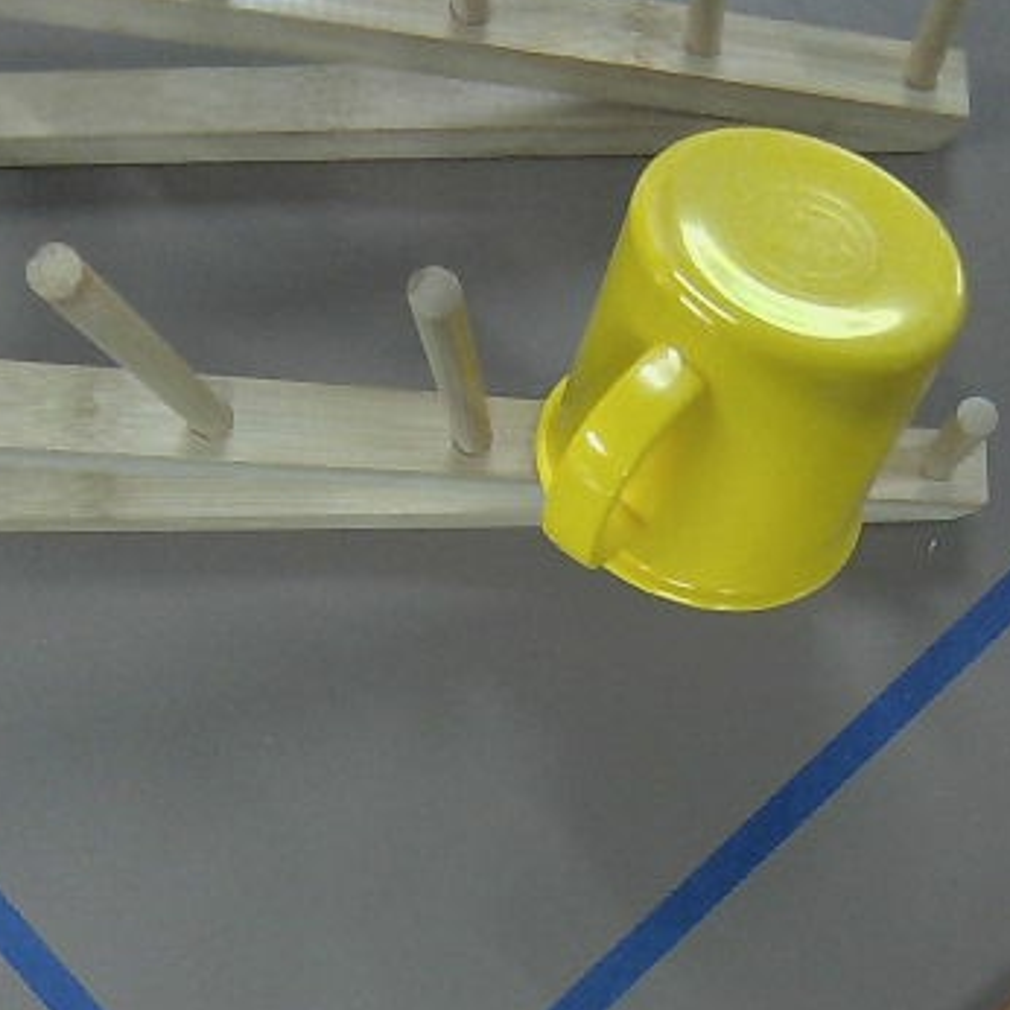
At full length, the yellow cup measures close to 4 in.
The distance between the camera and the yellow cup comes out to 9 in.
